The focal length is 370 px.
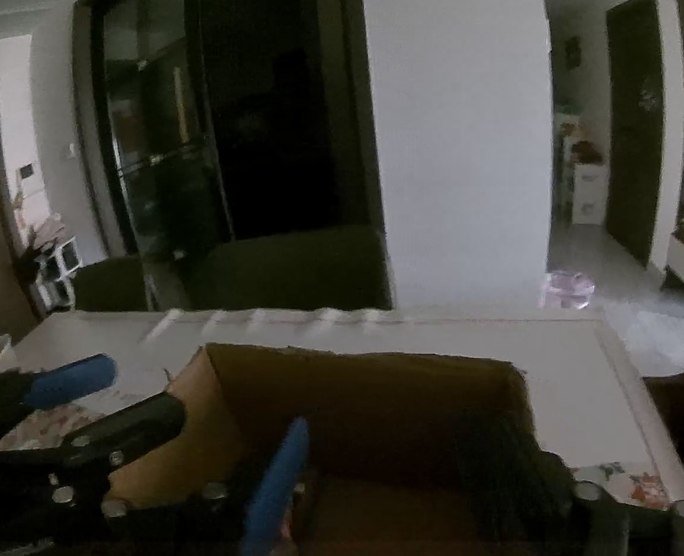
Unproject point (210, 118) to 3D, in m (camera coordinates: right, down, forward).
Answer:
(-0.592, -0.699, 1.418)

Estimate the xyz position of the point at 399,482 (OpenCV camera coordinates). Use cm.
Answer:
(4.4, 17.1, 27.0)

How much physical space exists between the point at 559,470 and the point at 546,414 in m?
0.310

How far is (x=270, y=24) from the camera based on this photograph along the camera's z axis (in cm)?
123.1

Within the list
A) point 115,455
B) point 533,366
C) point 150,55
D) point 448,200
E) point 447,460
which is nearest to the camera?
point 115,455

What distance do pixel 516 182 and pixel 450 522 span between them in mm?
1155

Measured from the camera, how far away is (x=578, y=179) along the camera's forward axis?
8.750 ft

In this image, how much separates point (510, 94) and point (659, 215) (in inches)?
67.31

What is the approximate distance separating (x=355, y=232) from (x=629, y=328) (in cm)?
169.8

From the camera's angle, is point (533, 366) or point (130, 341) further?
point (130, 341)

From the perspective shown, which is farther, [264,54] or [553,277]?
[553,277]

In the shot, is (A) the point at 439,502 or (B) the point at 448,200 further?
(B) the point at 448,200

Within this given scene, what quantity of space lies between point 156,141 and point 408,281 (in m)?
1.372

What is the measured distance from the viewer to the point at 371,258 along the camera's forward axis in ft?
1.991

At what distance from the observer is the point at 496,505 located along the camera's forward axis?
7.2 cm

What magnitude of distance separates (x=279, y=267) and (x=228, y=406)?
388mm

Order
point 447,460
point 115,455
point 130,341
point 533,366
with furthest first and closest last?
point 130,341 > point 533,366 > point 447,460 > point 115,455

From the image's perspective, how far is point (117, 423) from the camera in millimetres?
99

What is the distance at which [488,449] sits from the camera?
0.285ft

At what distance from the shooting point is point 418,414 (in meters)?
0.232

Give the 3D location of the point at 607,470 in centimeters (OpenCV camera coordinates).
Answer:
(23.9, 17.3, 23.4)

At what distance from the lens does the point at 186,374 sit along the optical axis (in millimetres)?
246

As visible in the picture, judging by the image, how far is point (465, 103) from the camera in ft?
3.457
